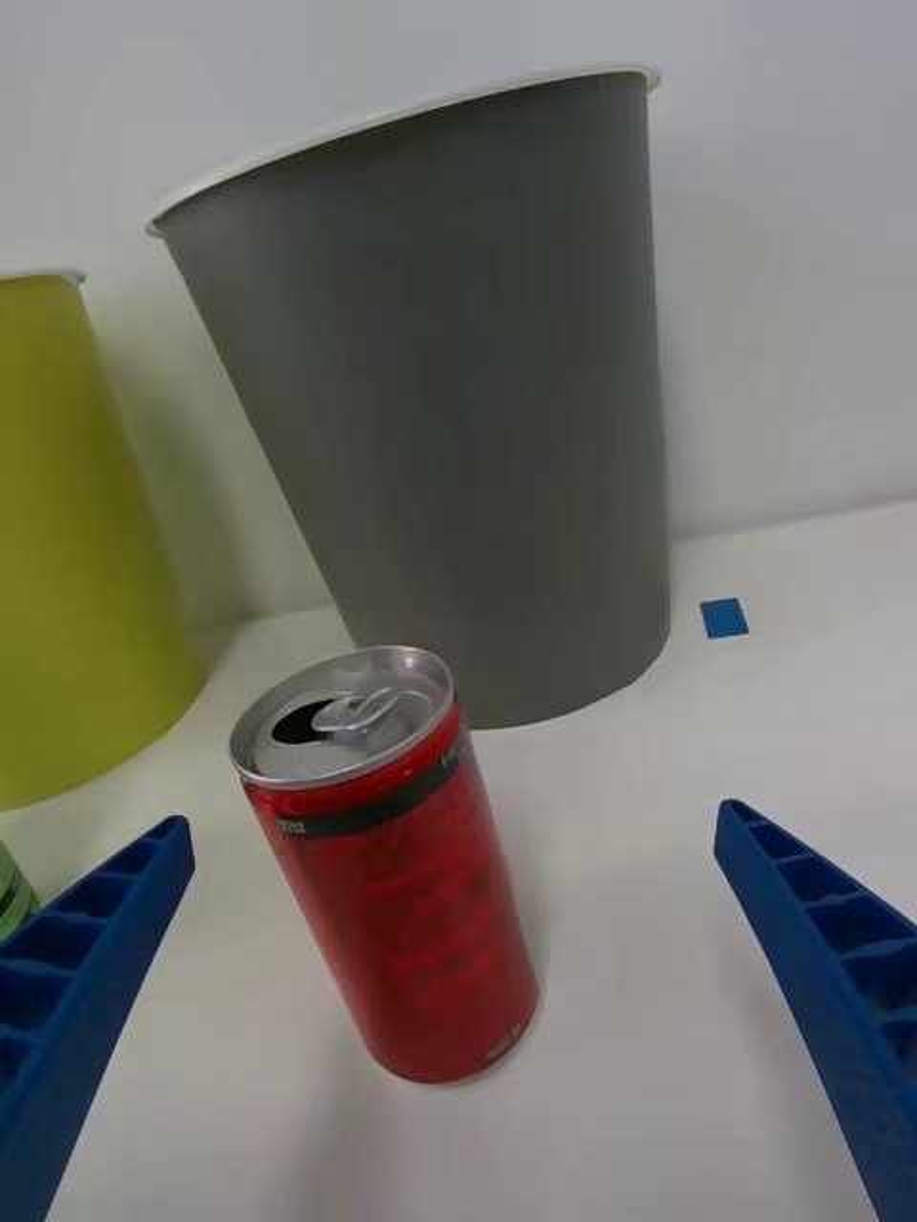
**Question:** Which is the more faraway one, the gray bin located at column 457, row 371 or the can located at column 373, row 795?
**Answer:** gray bin

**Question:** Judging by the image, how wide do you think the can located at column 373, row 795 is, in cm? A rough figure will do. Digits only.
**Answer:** 5

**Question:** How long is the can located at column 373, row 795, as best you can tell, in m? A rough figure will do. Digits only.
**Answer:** 0.11

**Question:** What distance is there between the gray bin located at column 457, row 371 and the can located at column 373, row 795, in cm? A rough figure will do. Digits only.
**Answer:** 16

